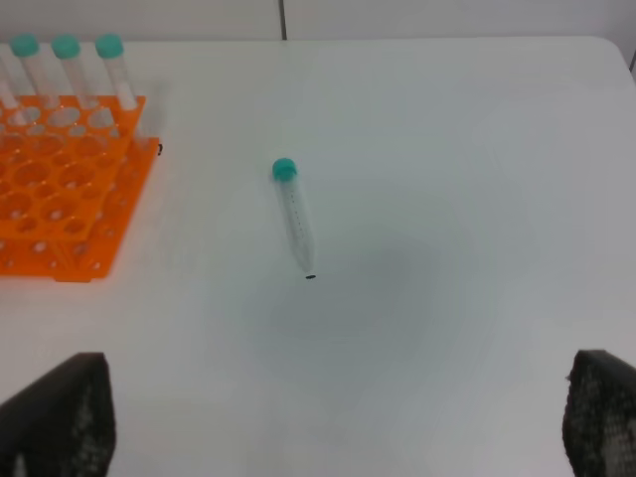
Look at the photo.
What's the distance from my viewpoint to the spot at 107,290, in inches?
18 inches
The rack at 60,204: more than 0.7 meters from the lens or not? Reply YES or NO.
NO
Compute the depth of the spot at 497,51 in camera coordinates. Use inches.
27 inches
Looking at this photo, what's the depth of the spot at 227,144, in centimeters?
58 centimeters
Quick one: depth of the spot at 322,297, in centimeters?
46 centimeters
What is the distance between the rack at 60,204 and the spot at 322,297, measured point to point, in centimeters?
21 centimeters
